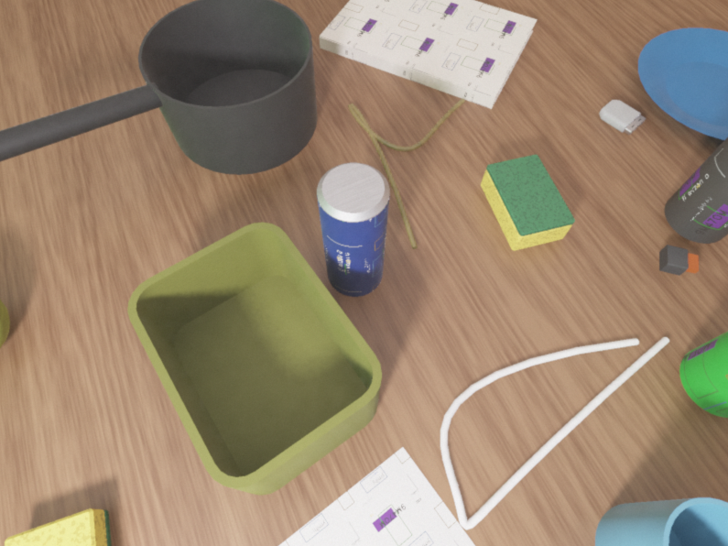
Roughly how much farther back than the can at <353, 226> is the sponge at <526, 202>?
0.122 metres
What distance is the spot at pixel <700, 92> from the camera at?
0.575 metres
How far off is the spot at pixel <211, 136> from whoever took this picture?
0.464 metres
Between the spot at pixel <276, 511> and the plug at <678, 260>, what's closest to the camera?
The spot at pixel <276, 511>
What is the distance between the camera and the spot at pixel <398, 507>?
0.367 metres
